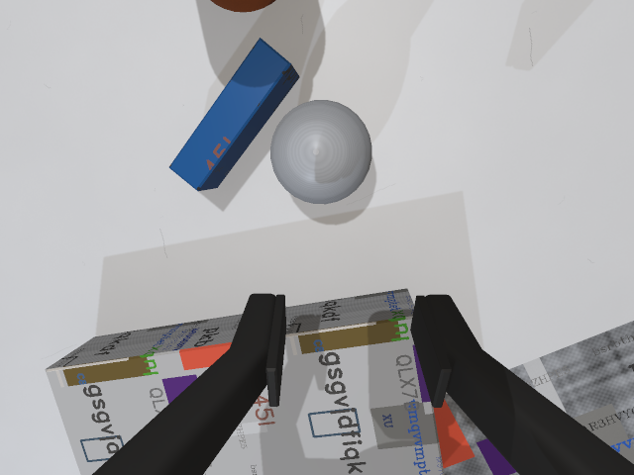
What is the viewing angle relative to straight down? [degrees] 12
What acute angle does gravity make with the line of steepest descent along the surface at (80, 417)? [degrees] 90
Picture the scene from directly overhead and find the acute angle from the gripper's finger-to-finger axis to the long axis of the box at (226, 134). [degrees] 51
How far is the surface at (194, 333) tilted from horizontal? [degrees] 90
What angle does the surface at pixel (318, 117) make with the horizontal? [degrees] 37
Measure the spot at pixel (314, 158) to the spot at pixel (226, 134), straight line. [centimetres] 4.0
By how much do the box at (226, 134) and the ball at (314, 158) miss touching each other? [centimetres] 0.9
